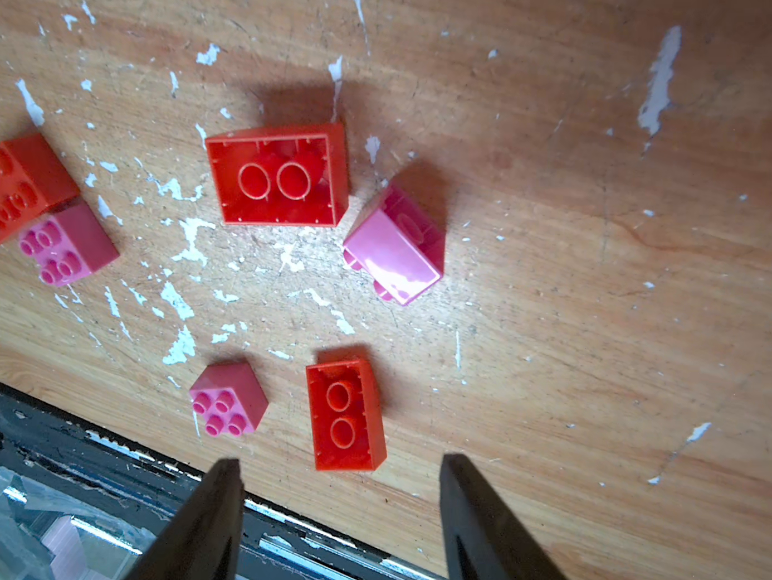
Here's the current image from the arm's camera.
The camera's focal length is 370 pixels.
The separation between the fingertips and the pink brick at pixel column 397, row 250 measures 7 centimeters.
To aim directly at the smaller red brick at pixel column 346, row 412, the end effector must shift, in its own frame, down.
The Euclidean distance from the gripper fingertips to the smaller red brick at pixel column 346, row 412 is 10 centimeters.
